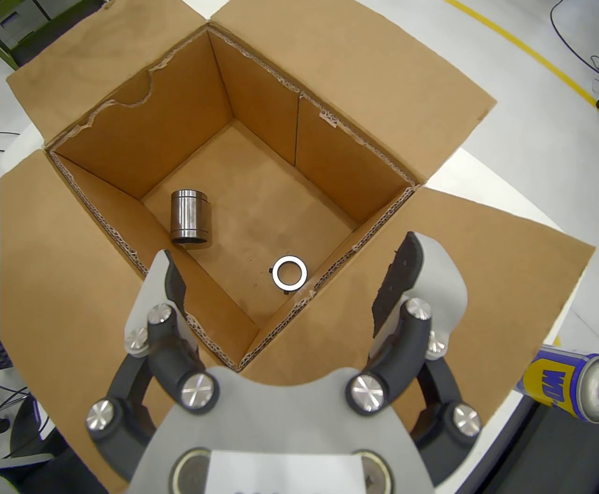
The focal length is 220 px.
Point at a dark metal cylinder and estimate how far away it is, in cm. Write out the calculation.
Position in the image: (189, 216)
Opposite edges: (171, 217), (206, 217)
Span in pixels = 206 - 171 = 35 px
Actual span ≈ 4.7 cm
Distance = focal length × actual span / span in pixels = 220 × 4.7 / 35 = 29.5 cm
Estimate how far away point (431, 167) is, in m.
0.197
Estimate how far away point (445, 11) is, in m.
0.507
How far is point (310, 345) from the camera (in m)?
0.167
